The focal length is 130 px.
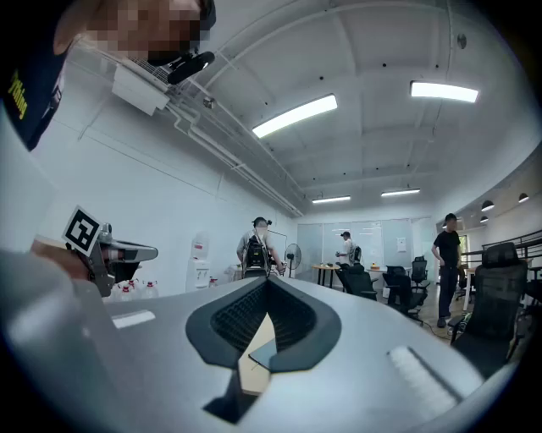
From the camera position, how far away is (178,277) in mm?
1747

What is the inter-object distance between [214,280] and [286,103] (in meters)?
3.509

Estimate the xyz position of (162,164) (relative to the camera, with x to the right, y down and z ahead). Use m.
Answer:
(-1.772, -0.811, 1.646)

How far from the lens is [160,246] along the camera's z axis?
159.3 centimetres

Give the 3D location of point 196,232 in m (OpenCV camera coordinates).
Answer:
(-1.337, 0.352, 2.129)

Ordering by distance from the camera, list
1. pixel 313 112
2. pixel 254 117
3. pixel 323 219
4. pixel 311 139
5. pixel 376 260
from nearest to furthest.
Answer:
pixel 313 112
pixel 254 117
pixel 311 139
pixel 376 260
pixel 323 219

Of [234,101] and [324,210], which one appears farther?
[324,210]

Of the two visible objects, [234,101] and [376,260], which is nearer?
[234,101]

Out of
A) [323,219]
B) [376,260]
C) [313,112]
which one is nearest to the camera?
[313,112]

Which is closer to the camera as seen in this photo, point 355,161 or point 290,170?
point 355,161

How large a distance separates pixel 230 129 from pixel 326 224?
442.0 centimetres

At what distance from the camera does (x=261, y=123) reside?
1.558 meters

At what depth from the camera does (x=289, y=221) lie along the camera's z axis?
5127 mm

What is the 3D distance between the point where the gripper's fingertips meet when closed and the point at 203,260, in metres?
2.317

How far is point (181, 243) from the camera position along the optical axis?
188.1 cm

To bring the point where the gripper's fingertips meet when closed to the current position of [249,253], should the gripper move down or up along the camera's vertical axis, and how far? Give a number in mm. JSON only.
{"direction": "down", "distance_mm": 484}

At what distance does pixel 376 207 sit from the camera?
12.544 ft

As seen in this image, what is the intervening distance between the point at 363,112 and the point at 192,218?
386.0 centimetres

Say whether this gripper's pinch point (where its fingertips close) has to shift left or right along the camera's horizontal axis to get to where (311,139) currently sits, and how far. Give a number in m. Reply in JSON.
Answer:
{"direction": "right", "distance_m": 1.003}

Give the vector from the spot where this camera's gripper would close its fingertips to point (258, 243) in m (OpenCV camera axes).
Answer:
(-0.149, 0.344, 1.583)

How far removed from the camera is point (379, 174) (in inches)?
123.17

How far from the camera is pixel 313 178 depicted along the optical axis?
169.49 inches

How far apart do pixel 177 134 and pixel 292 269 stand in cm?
440.8

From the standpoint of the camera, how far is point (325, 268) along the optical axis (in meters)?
3.413

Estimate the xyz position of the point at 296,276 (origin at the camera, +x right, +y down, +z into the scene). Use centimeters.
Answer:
(106.4, 250.3, 475.2)

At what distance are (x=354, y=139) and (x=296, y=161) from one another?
1.573 m

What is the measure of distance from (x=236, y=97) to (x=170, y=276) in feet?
10.860
